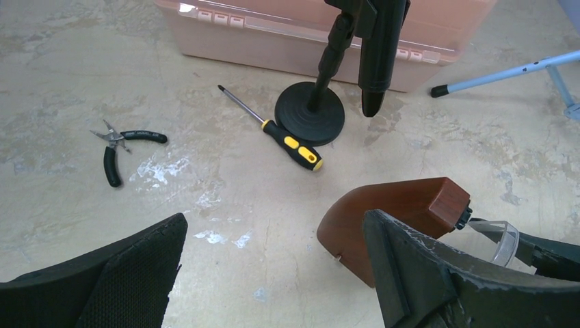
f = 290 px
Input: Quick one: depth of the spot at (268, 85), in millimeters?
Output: 470 mm
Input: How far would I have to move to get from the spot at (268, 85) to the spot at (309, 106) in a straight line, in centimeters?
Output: 8 cm
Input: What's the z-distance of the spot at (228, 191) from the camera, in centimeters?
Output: 40 cm
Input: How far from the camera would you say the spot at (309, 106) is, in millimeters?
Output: 434 mm
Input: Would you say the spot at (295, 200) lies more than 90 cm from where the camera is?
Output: Nope
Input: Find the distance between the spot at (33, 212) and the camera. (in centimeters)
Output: 35 cm
